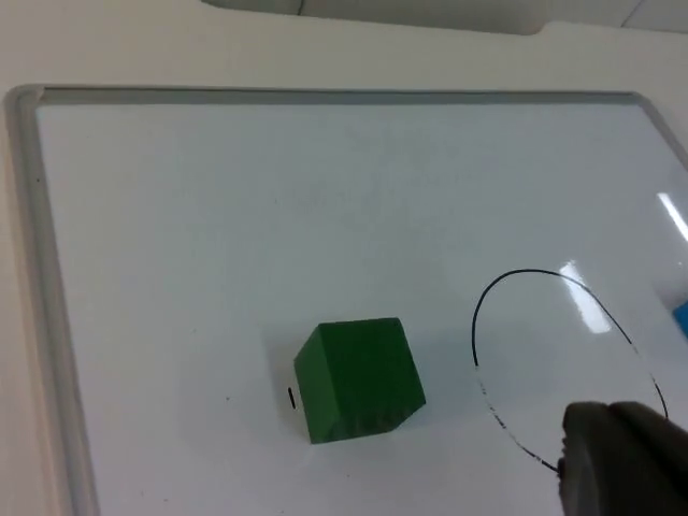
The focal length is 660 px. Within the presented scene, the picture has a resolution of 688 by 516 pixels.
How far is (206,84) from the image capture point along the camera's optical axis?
19.38 inches

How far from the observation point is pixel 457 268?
18.57 inches

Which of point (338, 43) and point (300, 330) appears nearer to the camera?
point (300, 330)

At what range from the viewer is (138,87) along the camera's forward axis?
0.463 m

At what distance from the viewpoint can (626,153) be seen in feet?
2.040

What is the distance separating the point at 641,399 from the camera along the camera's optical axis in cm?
46.2

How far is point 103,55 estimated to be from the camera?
0.474 m

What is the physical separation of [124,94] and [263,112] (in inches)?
3.85

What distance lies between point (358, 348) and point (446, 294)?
13.3cm

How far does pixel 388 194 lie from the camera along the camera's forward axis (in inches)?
19.25

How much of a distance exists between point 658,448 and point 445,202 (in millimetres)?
414

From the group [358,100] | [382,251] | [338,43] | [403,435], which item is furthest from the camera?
[338,43]

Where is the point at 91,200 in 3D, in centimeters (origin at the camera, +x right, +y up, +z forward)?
(-15.6, 4.2, 40.3)

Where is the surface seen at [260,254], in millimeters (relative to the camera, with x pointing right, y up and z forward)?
(-57, 10, 422)

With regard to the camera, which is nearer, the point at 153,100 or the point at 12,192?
the point at 12,192

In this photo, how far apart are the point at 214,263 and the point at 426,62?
31.1 cm

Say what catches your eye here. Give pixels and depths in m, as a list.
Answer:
- whiteboard (214, 214): 0.427 m
- circle (516, 354): 0.447 m
- green cube (360, 378): 0.331 m

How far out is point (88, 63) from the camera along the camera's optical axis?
0.464 m
